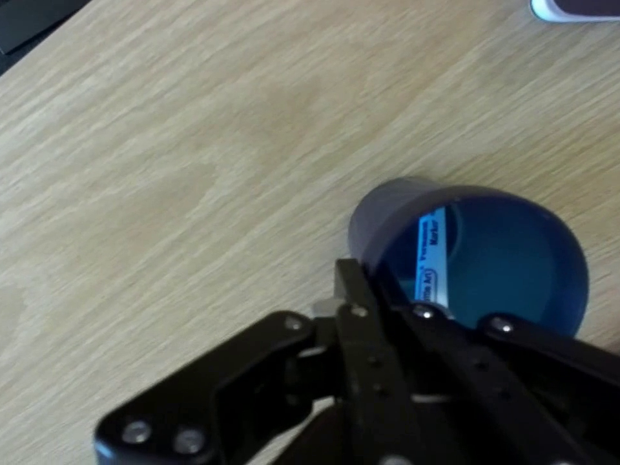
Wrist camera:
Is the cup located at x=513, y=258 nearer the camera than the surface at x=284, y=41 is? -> Yes
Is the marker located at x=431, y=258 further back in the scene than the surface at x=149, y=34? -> No
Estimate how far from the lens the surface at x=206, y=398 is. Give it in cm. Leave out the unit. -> 9.1
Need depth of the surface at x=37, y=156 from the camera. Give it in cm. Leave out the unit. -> 23.1
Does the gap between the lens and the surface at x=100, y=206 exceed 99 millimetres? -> Yes
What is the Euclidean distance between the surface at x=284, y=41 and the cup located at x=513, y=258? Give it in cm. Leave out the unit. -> 13.7
